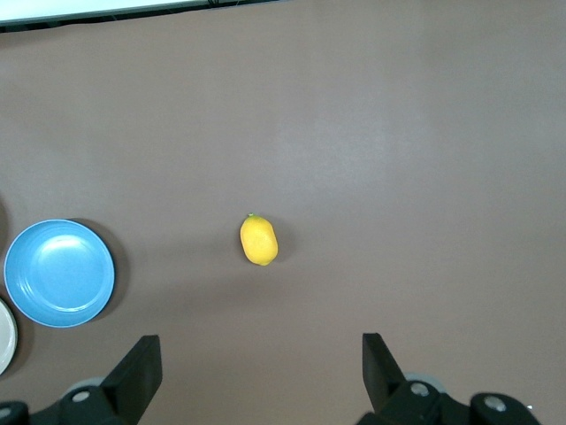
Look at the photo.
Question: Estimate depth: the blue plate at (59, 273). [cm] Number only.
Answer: 62.2

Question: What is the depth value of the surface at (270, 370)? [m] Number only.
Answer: 0.646

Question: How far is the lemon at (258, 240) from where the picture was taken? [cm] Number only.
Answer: 57.3

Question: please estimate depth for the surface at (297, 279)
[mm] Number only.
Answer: 634

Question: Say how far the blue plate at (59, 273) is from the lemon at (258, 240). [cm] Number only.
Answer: 37.8

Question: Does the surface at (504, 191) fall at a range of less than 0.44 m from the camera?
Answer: no

